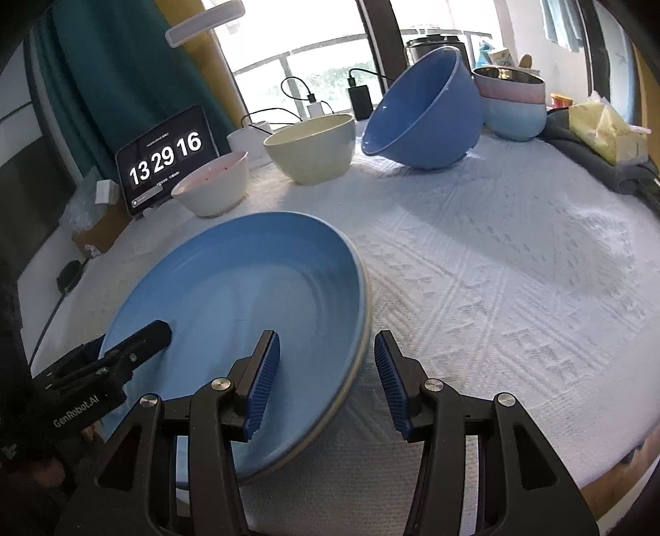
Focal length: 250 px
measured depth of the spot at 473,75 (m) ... 0.23
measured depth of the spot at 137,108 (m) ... 0.38
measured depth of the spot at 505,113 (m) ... 0.23
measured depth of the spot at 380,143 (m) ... 0.28
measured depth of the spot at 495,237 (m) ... 0.16
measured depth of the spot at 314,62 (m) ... 1.43
